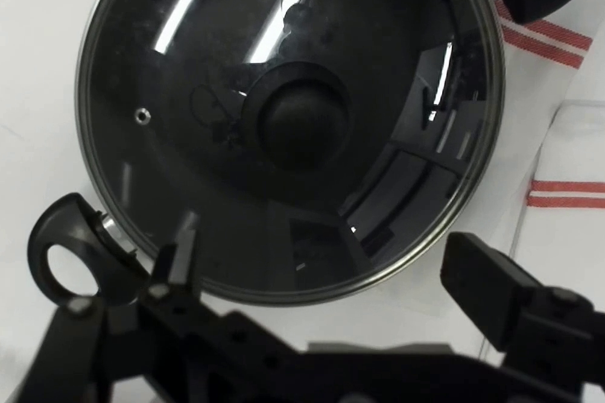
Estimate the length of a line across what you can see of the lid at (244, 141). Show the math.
Physical span ≈ 24.1 cm
Edge pixels: (80, 141), (494, 141)
Span in pixels = 494 − 80 = 414 px
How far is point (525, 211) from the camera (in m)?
0.403
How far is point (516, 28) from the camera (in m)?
0.350
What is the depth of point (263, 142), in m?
0.214
